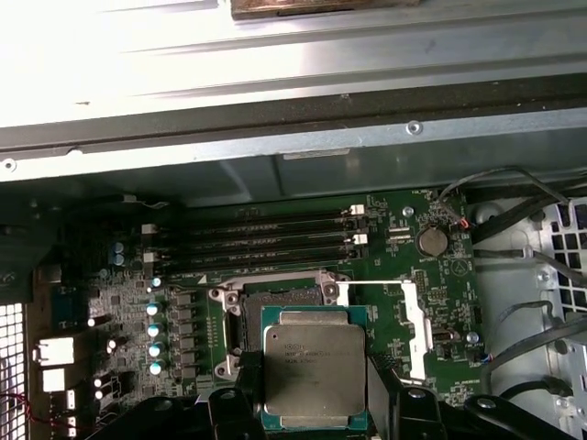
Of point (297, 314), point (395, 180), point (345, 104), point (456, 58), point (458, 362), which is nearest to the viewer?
point (345, 104)

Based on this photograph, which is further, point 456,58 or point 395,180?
point 456,58

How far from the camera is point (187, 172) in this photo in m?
0.177

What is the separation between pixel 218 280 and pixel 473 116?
20.1cm

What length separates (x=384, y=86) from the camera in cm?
29.1

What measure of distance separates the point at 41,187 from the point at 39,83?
0.171 metres

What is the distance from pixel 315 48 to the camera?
0.970 ft

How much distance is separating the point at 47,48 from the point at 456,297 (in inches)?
15.08

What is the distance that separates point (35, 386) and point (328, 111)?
0.254 meters

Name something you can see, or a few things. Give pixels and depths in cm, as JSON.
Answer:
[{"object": "cpu", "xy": [315, 370], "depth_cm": 14.9}]

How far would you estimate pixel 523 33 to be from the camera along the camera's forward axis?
29.1 cm

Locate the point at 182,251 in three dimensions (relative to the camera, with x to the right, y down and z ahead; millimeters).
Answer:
(-82, 20, 268)

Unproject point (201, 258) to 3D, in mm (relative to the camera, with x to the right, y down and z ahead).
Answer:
(-68, 24, 268)

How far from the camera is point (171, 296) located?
0.871 ft

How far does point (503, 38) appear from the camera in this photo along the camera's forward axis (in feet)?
0.956

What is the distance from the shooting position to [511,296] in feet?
0.902

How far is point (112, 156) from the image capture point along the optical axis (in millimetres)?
122

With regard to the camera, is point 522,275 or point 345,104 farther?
point 522,275
